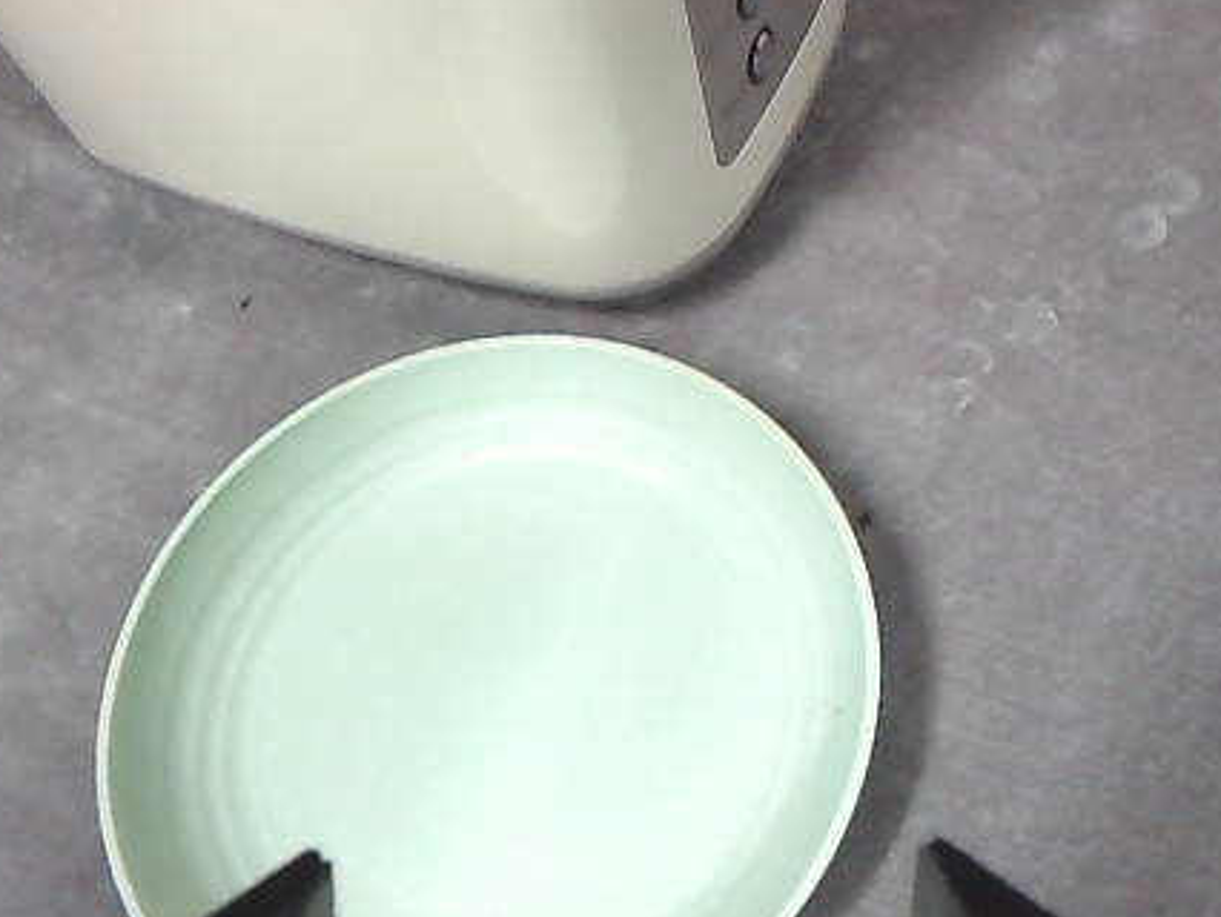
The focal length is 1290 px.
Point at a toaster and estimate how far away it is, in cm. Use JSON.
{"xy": [537, 93], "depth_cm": 30.2}
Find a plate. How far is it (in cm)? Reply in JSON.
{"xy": [514, 637], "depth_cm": 34.8}
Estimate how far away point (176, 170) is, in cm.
41.0
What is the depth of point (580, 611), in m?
0.348
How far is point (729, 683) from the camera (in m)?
0.330
